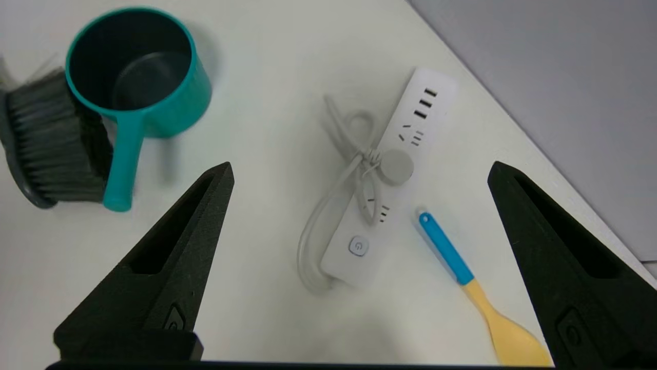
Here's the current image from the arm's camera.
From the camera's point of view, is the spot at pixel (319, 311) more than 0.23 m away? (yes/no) yes
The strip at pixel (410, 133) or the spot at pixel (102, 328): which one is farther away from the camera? strip at pixel (410, 133)
